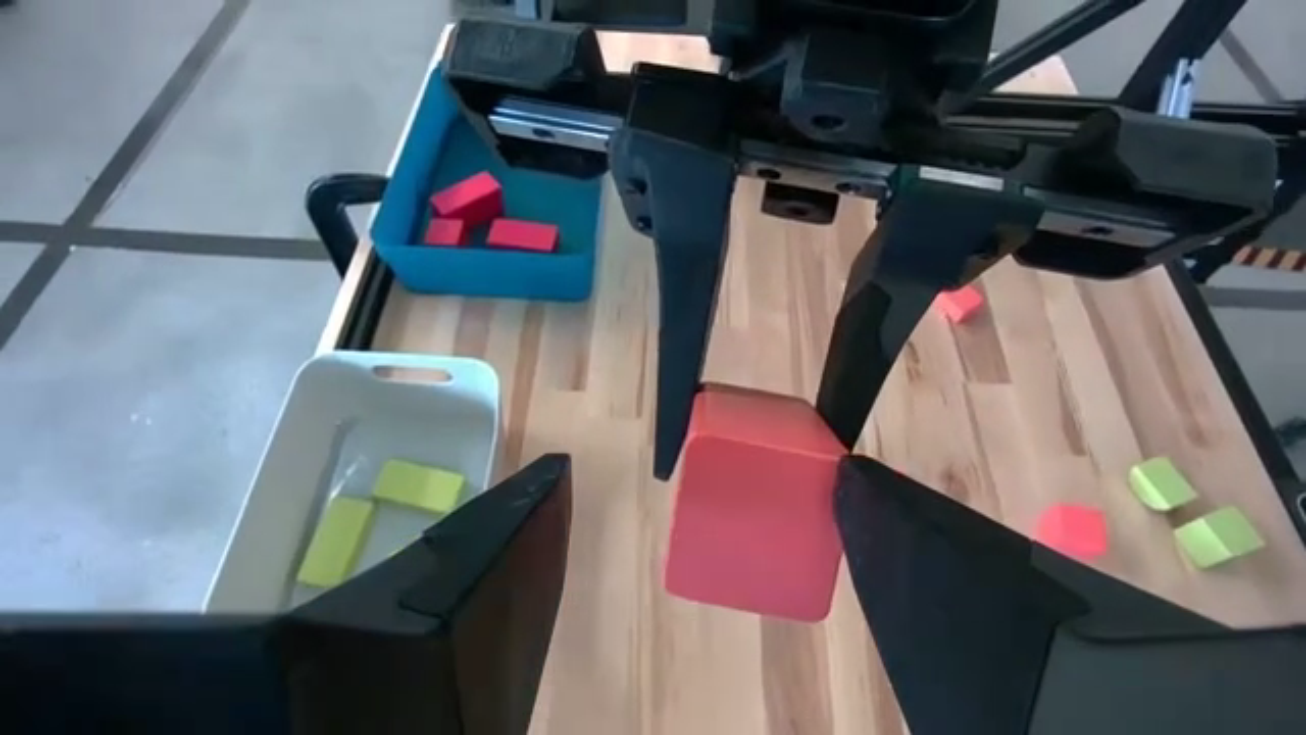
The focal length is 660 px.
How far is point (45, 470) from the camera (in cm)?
138.2
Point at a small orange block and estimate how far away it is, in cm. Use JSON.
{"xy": [964, 307], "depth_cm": 58.2}
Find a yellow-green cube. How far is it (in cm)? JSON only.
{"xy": [1217, 540], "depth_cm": 45.1}
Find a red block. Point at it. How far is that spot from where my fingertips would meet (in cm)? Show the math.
Where the fingertips would meet: pixel (719, 489), depth: about 11.0 cm
Red block: pixel (470, 203), depth: about 60.3 cm
Forward = object depth - fingertip depth = 60.3 - 11.0 = 49.3 cm
Right of the fingertips: about -18.1 cm
Down from the fingertips: about -17.5 cm
Distance = sqrt(forward^2 + right^2 + down^2) = sqrt(49.3^2 + (-18.1)^2 + (-17.5)^2) = 55.4 cm
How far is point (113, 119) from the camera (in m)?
2.03
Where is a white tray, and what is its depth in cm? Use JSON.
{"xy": [364, 417], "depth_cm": 50.4}
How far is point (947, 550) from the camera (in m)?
0.07
